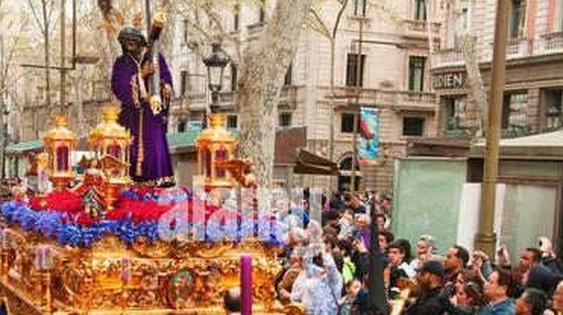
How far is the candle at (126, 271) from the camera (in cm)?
713.3
